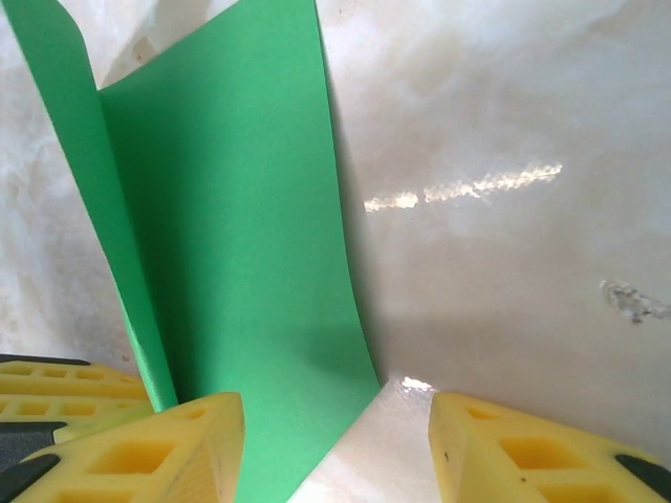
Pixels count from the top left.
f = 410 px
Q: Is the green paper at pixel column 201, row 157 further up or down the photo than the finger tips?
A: Up
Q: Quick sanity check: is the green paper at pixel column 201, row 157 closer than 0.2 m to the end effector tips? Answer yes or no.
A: Yes
